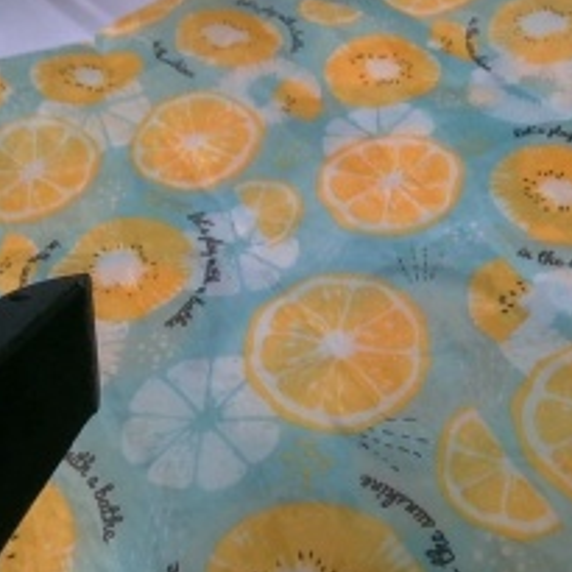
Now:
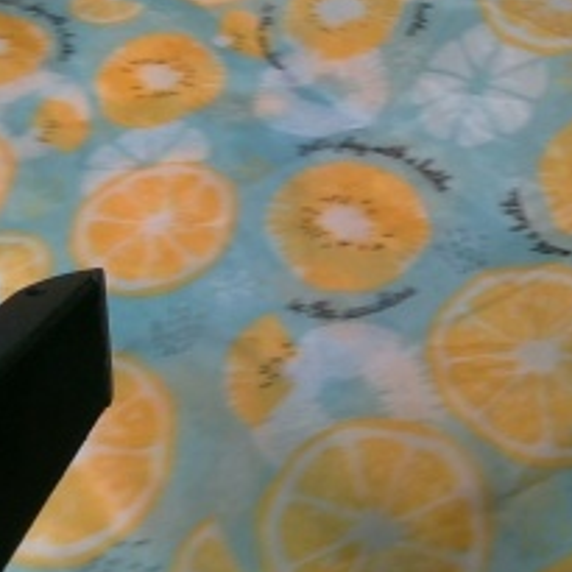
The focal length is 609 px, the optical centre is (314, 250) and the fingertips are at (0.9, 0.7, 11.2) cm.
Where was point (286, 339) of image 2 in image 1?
[518, 277]
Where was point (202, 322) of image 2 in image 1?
[441, 259]
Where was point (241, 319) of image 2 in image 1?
[475, 259]
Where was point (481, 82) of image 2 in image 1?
out of view
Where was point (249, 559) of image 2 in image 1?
[509, 439]
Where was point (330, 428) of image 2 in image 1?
[570, 347]
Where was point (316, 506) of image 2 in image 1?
[567, 404]
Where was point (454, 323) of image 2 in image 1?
out of view
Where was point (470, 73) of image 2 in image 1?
out of view
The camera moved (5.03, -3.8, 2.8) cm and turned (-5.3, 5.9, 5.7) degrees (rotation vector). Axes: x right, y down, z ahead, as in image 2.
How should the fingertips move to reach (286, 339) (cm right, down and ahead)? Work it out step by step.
In image 1: (518, 277)
Lens distortion: small
Corrected for the turn = (518, 277) rotated by (5.3, -5.9, -5.7) degrees = (450, 204)
Disparity in x = 450 − 286 = 164 px
Pixels from centre = 450 − 314 = 136 px
Depth = (focal length × move right − pixels from centre × move ahead) / disparity = (609 × 5.03 − 136 × 2.8) / 164 = (3063.27 − 380.8) / 164 = 2682.47 / 164 = 16.4 cm
Right of the camera = (x − centre x) × depth / focal length = (286 − 314) × 16.4 / 609 = -0.8 cm
Down from the camera = (y − centre y) × depth / focal length = (339 − 250) × 16.4 / 609 = 2.4 cm
From the fingertips = (right, down, depth) − fingertips = (-0.8, 2.4, 16.4) − (0.9, 0.7, 11.2) = (-1.7, 1.7, 5.2) cm
If I closed now, would that point be between the fingertips? no
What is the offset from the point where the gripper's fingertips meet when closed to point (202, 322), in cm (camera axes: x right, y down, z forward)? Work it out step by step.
In image 1: (441, 259)
Lens distortion: small
Corrected for the turn = (441, 259) rotated by (5.3, -5.9, -5.7) degrees = (375, 193)
Disparity in x = 375 − 202 = 173 px
Pixels from centre = 375 − 314 = 61 px
Depth = (focal length × move right − pixels from centre × move ahead) / disparity = (609 × 5.03 − 61 × 2.8) / 173 = (3063.27 − 170.8) / 173 = 2892.47 / 173 = 16.7 cm
Right of the camera = (x − centre x) × depth / focal length = (202 − 314) × 16.7 / 609 = -3.1 cm
Down from the camera = (y − centre y) × depth / focal length = (322 − 250) × 16.7 / 609 = 2.0 cm
From the fingertips = (right, down, depth) − fingertips = (-3.1, 2.0, 16.7) − (0.9, 0.7, 11.2) = (-4.0, 1.3, 5.5) cm
If I closed now, would that point be between the fingertips? no
